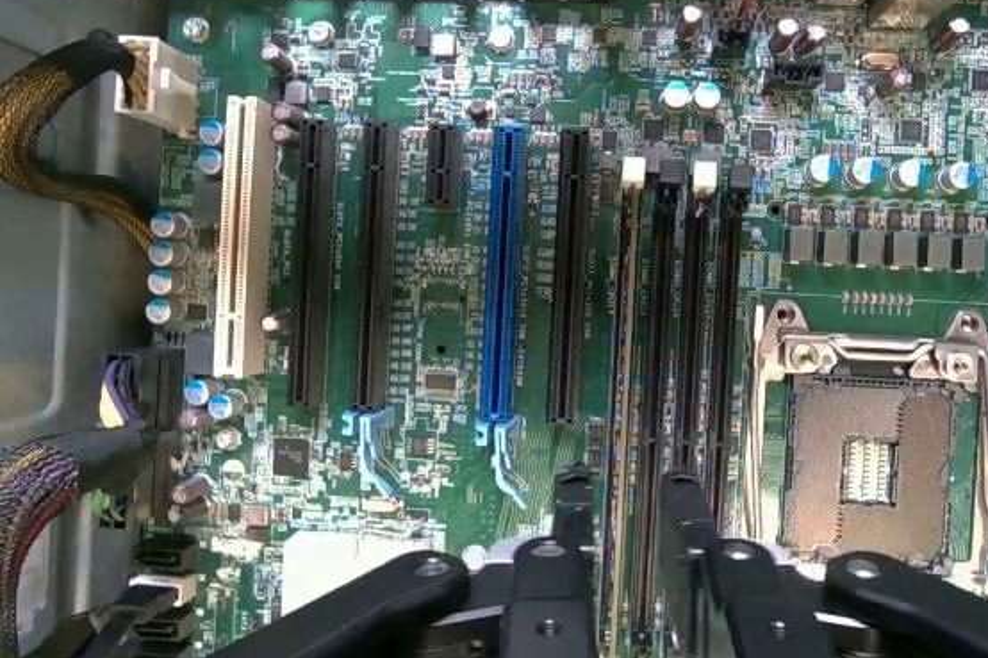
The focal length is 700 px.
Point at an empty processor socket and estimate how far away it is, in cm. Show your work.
Pixel: (874, 459)
Edge pixels: (791, 463), (946, 473)
Size in the image = sqrt((946 - 791)^2 + (473 - 463)^2) = 155 px
True size: about 4.7 cm
Distance from the camera = focal length * true size / size in the image = 700 * 4.7 / 155 = 21.2 cm
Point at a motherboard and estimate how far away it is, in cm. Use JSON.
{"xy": [428, 307], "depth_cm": 22.3}
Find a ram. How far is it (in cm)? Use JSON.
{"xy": [625, 396], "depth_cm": 21.6}
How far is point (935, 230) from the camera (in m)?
0.214
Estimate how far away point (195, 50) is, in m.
0.225
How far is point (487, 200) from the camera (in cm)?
22.2
